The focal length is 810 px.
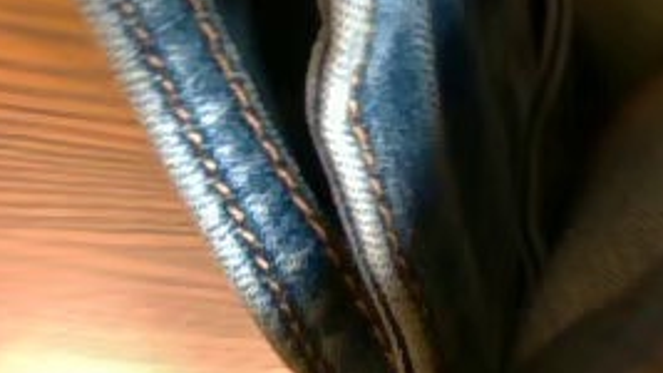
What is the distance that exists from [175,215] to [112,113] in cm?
3.6

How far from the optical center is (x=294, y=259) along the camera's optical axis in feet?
0.256

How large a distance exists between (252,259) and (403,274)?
1.4cm

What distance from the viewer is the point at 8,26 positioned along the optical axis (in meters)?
0.231

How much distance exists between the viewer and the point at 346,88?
0.243ft

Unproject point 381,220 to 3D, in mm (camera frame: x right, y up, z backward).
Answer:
(5, -3, -77)

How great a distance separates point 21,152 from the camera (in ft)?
0.792

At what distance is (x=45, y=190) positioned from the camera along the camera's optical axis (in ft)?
0.806

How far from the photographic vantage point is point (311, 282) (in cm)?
7.9

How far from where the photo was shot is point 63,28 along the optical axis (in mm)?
234

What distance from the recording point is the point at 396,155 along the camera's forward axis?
3.07 inches

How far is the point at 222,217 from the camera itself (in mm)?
75

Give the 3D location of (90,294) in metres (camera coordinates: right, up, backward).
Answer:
(-0.070, -0.031, -0.257)

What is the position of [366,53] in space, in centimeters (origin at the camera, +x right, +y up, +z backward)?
(0.3, 1.2, -7.4)
